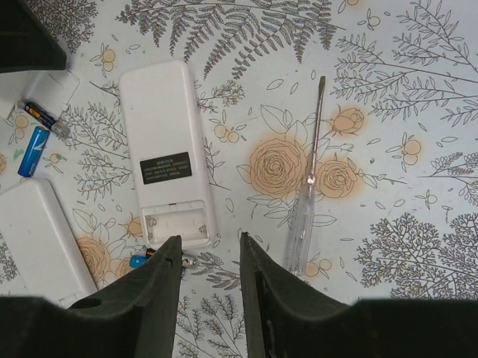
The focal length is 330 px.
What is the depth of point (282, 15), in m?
0.219
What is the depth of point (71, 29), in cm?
25.1
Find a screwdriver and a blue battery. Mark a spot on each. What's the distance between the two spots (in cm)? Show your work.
Screwdriver: pixel (295, 260), depth ≈ 23.6 cm
Blue battery: pixel (40, 135), depth ≈ 25.8 cm
Difference in the image plane ≈ 22.0 cm
Depth difference = 25.8 - 23.6 = 2.2 cm
Distance = √(difference in the image plane² + depth difference²) = √(22.0² + 2.2²) = 22.1 cm
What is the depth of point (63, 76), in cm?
25.6
